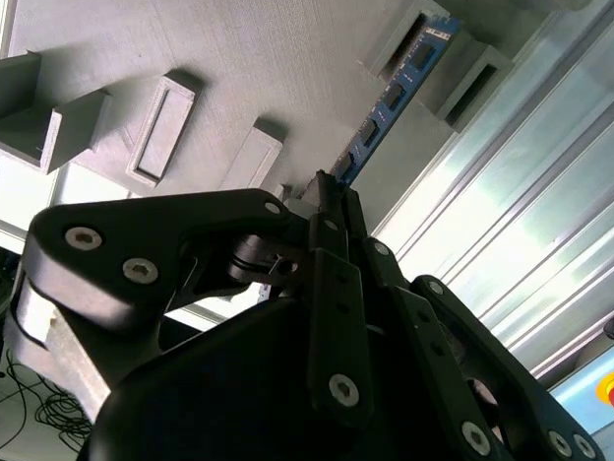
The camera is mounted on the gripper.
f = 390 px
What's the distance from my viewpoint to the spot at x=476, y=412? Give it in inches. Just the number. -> 3.0
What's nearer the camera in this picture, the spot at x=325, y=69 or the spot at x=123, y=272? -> spot at x=123, y=272
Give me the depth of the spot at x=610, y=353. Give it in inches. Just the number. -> 9.9
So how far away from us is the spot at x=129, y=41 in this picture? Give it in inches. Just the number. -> 7.1
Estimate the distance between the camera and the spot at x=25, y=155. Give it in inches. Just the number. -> 6.8
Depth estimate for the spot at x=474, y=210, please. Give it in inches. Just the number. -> 9.0
